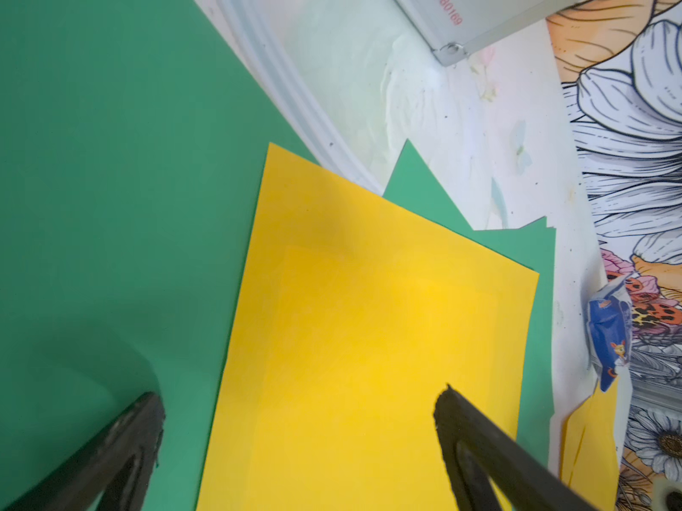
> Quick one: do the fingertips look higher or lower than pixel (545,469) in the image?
Higher
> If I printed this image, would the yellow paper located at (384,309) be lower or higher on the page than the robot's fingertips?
Higher
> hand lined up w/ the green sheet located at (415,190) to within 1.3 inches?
No
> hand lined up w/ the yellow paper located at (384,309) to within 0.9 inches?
No
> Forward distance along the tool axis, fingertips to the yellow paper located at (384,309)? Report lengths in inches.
Approx. 2.5 inches
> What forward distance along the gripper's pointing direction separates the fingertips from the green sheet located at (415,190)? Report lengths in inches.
Approx. 4.1 inches
